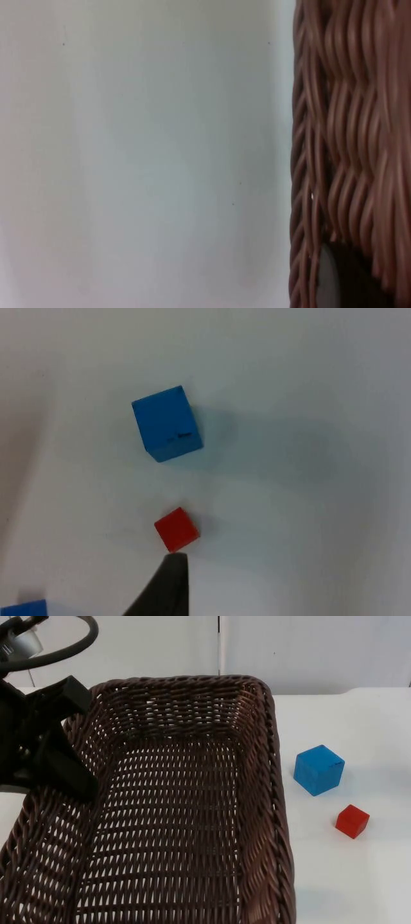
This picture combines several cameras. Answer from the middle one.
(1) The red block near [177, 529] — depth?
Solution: around 353 millimeters
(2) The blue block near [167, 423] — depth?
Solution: around 353 millimeters
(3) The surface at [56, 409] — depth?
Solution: around 428 millimeters
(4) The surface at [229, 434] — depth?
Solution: around 397 millimeters
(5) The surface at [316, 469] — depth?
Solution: around 378 millimeters
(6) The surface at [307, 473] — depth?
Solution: around 378 millimeters
